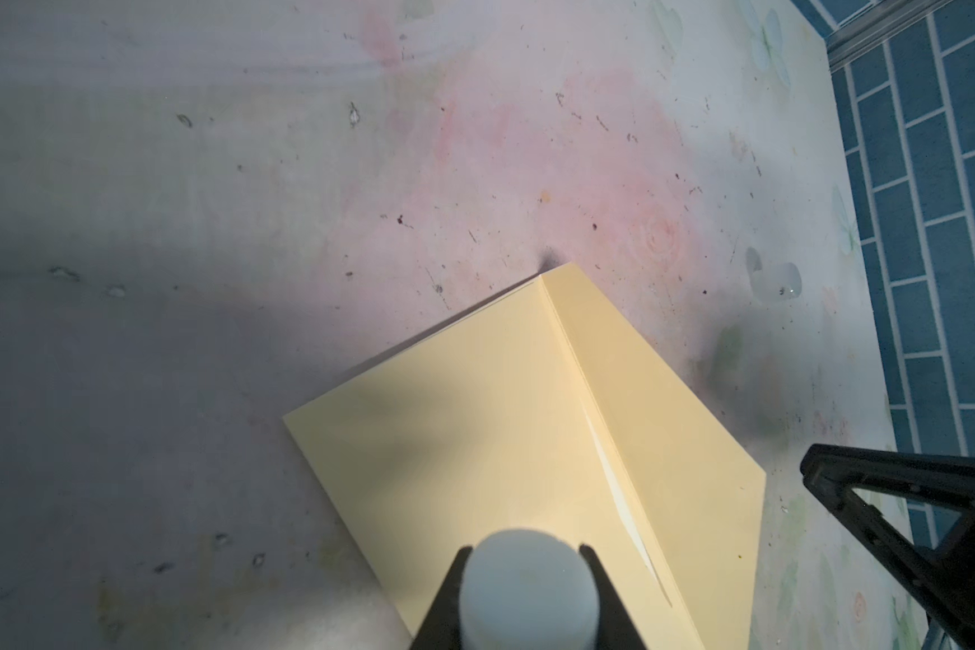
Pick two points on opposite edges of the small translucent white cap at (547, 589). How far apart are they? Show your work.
Physical size ~ 2.4 cm
Opposite edges: (460, 589), (596, 589)
Apparent size = 596 - 460 = 136 px
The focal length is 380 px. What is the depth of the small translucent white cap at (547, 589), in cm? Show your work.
Depth = focal length * physical size / apparent size = 380 * 2.4 / 136 = 6.7 cm
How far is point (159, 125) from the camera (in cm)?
10.2
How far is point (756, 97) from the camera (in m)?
0.345
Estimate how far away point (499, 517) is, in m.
0.143
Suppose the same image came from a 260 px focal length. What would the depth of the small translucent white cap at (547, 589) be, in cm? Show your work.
Depth = focal length * physical size / apparent size = 260 * 2.4 / 136 = 4.6 cm
